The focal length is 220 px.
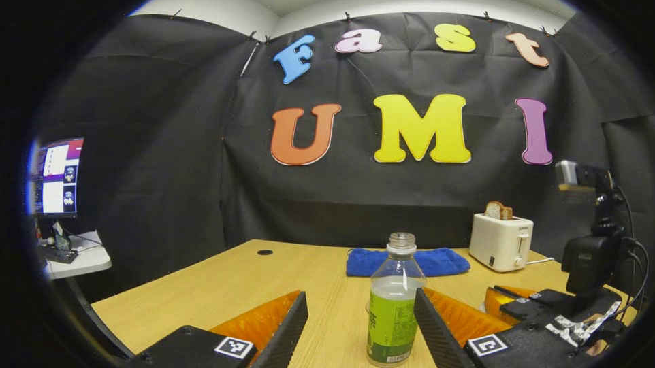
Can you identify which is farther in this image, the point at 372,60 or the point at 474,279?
the point at 372,60

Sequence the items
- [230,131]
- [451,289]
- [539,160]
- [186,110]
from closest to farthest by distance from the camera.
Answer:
[451,289] → [539,160] → [186,110] → [230,131]

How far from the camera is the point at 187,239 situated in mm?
713

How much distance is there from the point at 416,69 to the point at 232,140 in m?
0.837

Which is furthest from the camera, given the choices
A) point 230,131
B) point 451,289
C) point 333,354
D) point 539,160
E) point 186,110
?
point 230,131

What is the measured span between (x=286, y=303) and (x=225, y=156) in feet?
3.004

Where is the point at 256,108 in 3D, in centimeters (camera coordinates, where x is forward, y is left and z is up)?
(90.2, 33.0, 39.2)

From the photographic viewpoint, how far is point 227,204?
34.22 inches

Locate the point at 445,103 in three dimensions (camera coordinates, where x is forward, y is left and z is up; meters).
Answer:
(0.646, -0.404, 0.344)

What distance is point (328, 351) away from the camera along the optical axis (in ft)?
0.671

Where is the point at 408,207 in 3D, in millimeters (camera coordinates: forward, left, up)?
(661, -261, -82)

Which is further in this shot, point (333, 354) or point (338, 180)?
point (338, 180)

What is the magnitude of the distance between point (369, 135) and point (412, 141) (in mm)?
151

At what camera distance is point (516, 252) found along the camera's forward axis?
35.3cm

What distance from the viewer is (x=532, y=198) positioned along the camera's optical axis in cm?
51.8

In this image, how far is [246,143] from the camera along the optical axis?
0.882 meters

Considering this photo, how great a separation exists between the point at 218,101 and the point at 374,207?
883 millimetres

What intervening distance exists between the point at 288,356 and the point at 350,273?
0.418 meters

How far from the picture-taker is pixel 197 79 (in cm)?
75.0

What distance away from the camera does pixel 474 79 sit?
61.6 cm

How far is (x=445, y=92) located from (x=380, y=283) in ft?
2.573

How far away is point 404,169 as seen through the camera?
2.229ft

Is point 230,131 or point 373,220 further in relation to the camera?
point 230,131
